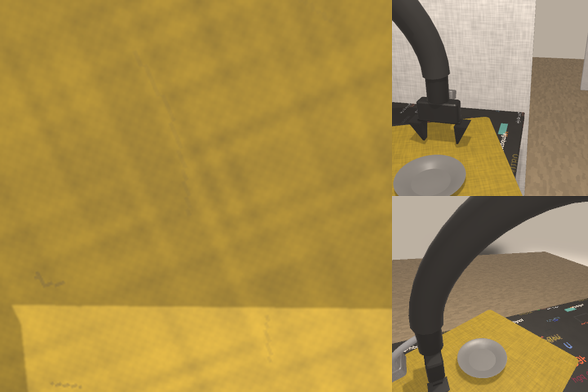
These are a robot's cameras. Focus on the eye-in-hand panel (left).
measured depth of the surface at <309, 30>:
9.3 centimeters
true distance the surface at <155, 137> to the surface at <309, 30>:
3.0 centimeters
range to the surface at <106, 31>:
9.4 centimeters
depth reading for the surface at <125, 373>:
11.2 centimeters
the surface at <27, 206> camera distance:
10.3 centimeters
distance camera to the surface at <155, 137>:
9.9 centimeters
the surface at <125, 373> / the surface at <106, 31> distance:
6.2 centimeters
